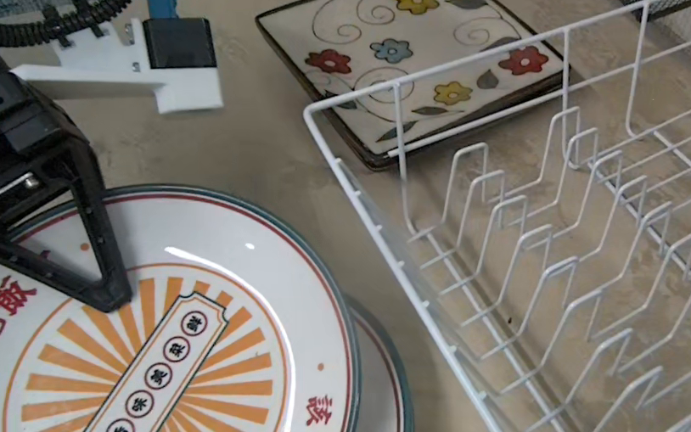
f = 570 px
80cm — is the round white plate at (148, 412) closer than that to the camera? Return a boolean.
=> true
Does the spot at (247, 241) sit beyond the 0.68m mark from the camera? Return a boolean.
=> false
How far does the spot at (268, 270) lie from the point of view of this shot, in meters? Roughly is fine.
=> approx. 0.34m
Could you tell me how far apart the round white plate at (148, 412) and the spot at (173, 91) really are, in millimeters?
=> approx. 154mm
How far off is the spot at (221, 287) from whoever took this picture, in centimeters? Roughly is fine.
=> approx. 34cm
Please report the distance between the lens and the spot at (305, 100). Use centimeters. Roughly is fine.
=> approx. 56cm
